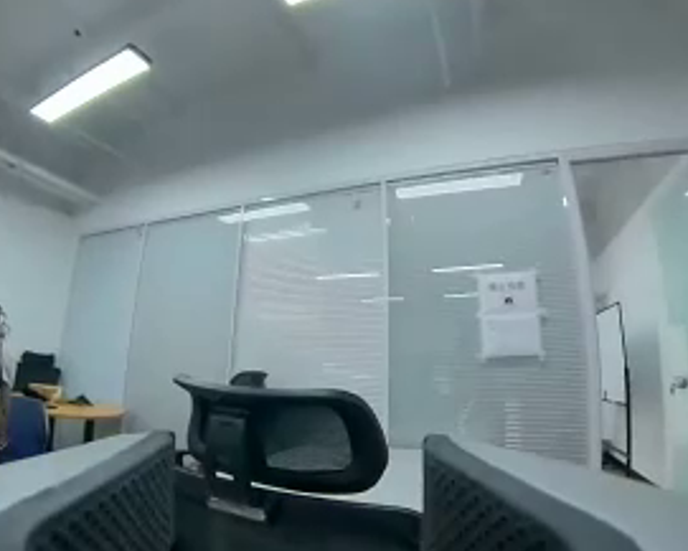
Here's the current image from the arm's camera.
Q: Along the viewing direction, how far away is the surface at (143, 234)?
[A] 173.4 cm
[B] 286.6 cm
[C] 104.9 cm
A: [B]
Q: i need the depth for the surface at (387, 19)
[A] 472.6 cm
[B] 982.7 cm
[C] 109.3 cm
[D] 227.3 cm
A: [D]
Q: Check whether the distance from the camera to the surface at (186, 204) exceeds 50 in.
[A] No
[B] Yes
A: [B]
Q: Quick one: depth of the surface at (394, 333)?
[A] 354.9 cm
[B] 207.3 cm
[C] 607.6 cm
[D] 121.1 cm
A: [B]
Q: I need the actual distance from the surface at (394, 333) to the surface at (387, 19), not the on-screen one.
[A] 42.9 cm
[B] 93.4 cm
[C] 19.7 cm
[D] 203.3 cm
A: [D]
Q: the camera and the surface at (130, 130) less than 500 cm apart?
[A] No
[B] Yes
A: [B]
